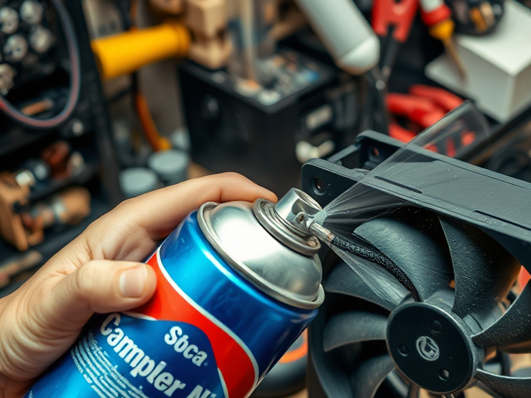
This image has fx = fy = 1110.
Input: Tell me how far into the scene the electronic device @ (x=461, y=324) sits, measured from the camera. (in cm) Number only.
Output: 45.1
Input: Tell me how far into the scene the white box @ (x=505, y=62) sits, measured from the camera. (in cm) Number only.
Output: 69.2
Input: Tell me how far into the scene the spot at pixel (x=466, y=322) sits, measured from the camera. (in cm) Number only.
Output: 46.1
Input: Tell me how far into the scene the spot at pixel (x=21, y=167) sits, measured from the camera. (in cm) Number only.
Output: 64.4
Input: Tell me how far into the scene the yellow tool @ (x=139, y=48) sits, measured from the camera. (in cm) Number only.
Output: 68.2
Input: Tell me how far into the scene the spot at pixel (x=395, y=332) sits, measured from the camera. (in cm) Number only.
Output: 46.2
